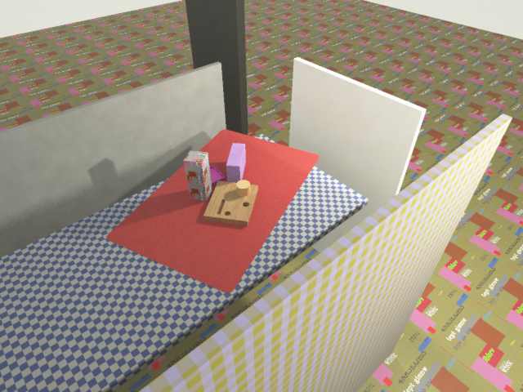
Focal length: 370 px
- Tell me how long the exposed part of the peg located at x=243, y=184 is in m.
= 0.03
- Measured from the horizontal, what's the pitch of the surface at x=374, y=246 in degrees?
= 90
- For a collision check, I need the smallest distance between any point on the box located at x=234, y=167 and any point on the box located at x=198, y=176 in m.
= 0.06
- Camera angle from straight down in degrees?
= 48
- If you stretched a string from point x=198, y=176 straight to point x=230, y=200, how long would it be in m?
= 0.13
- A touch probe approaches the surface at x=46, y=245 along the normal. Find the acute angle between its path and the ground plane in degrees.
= 90
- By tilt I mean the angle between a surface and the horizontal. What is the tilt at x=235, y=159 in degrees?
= 1
